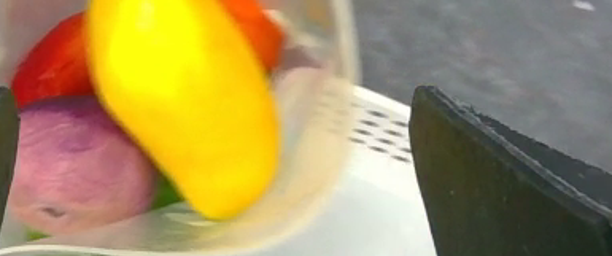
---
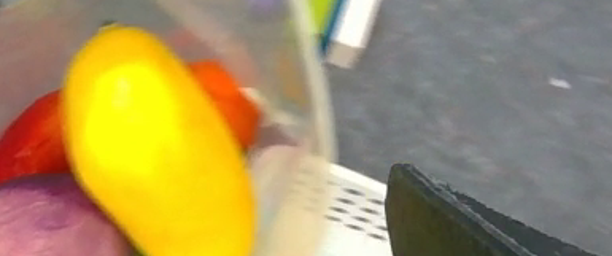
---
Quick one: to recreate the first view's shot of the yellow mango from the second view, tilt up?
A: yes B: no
B
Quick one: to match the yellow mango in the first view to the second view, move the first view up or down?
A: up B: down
B
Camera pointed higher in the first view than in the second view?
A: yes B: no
B
